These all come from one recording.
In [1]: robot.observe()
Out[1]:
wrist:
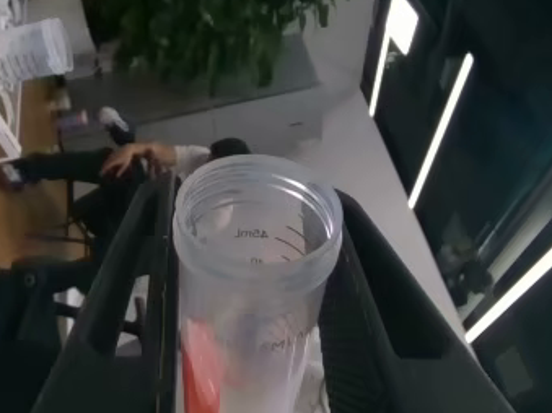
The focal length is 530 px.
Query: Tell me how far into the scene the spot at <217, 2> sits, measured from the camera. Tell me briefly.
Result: The spot at <217, 2> sits 8.9 feet from the camera.
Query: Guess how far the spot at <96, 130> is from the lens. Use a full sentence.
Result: The camera is separated from the spot at <96, 130> by 10.6 feet.
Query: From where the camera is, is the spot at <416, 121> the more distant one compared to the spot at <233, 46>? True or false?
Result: True
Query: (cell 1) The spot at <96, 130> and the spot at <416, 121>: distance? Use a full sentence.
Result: The distance from the spot at <96, 130> to the spot at <416, 121> is 10.2 feet.
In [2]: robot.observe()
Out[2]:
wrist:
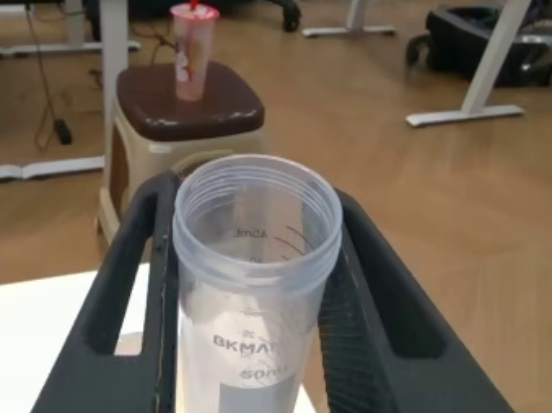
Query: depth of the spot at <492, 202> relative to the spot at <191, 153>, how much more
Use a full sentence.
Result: Depth-wise, the spot at <492, 202> exceeds the spot at <191, 153> by 2.6 feet.
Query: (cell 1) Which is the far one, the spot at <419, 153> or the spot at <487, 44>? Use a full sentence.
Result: Between the spot at <487, 44> and the spot at <419, 153>, the one that lies farther from the camera is the spot at <419, 153>.
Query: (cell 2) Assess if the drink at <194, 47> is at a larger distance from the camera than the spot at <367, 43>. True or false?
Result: False
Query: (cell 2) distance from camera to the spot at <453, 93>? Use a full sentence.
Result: Relative to the camera, the spot at <453, 93> sits at a depth of 8.2 feet.
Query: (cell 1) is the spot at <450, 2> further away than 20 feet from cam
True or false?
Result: False
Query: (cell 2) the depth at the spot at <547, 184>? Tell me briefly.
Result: The spot at <547, 184> is at a depth of 6.5 feet.
